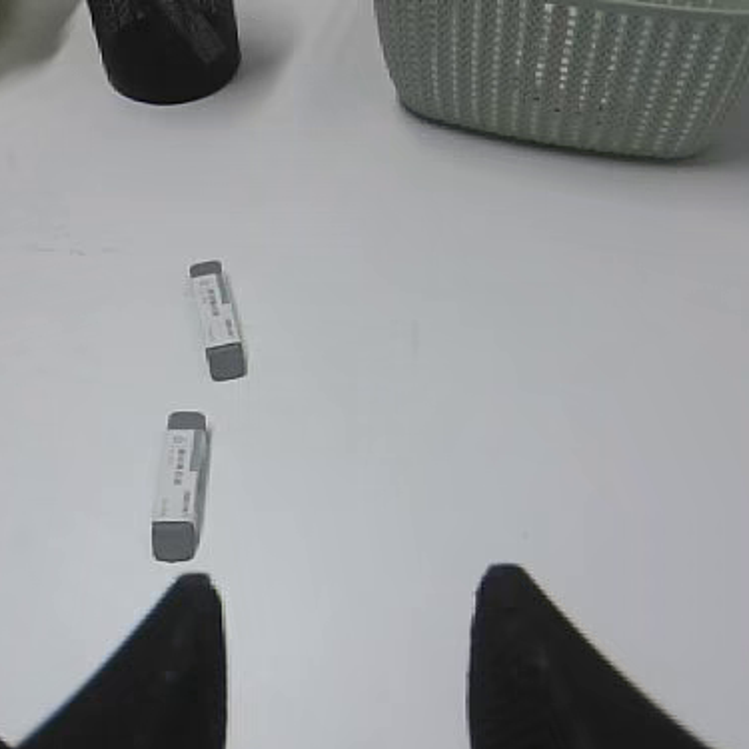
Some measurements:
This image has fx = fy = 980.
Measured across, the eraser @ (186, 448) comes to 2 centimeters.
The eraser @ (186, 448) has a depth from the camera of 38 centimeters.
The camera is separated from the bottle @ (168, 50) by 49 centimeters.
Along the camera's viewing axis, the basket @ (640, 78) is 44 centimeters out.
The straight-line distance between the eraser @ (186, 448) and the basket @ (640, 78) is 26 centimeters.
